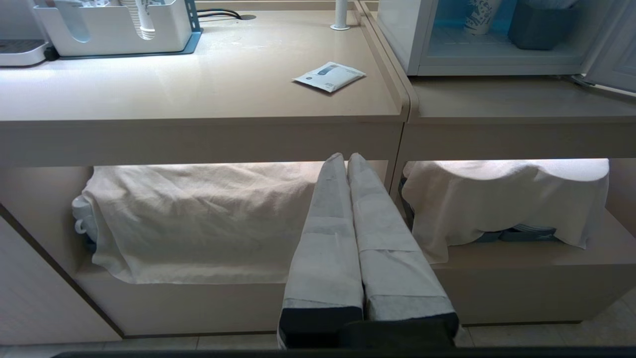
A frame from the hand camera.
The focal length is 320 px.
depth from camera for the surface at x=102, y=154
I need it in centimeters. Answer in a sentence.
The z-distance from the camera to the surface at x=102, y=154 is 60.0 centimeters.
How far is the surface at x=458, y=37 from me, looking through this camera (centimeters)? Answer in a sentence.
The surface at x=458, y=37 lies at roughly 70.3 centimeters from the camera.
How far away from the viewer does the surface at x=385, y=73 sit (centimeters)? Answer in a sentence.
The z-distance from the camera to the surface at x=385, y=73 is 65.2 centimeters.
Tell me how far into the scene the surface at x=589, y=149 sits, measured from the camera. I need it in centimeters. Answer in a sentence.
Relative to the camera, the surface at x=589, y=149 sits at a depth of 63.1 centimeters.
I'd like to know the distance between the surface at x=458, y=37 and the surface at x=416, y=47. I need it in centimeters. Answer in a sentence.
A string stretched from the surface at x=458, y=37 to the surface at x=416, y=47 would measure 16.4 centimeters.
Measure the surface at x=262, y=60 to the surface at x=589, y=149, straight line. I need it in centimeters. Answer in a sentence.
The straight-line distance between the surface at x=262, y=60 and the surface at x=589, y=149 is 70.3 centimeters.
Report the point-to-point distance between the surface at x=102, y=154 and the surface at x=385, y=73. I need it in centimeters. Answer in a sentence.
Going straight from the surface at x=102, y=154 to the surface at x=385, y=73 covers 56.5 centimeters.
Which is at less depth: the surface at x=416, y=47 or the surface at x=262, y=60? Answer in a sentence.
Of the surface at x=416, y=47 and the surface at x=262, y=60, the one in front from the camera's view is the surface at x=416, y=47.
